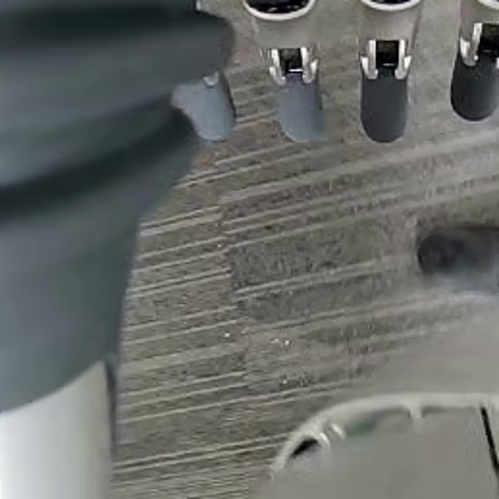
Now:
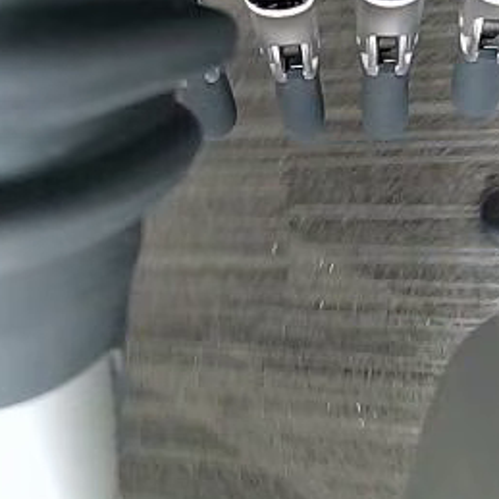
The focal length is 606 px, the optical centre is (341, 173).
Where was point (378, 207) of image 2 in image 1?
[321, 272]
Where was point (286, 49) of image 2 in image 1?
on the gripper
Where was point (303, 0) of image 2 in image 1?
on the gripper
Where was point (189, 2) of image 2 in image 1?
on the gripper
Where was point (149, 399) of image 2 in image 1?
out of view
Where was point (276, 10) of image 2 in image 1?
on the gripper
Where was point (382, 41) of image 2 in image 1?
on the gripper
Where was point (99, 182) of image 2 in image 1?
on the gripper
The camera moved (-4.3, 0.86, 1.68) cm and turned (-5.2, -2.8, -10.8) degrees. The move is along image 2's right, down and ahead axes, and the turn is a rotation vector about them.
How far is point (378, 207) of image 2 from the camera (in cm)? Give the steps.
In image 1: (321, 272)
Lens distortion: small
Without the rotation = (321, 272) rotated by (5.2, 2.8, 10.8) degrees = (338, 214)
Disparity in x = 338 - 378 = -40 px
Pixels from centre = 338 - 341 = -3 px
Depth = (focal length · move right - pixels from centre · move ahead) / disparity = (606 · (-4.3) - (-3) · 1.68) / (-40) = (-2605.8 - (-5.04)) / (-40) = -2600.76 / (-40) = 65.0 cm
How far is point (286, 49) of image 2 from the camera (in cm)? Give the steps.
In image 1: it moves with the camera, so can't triangulate
Depth by eye ≈ 16.5 cm
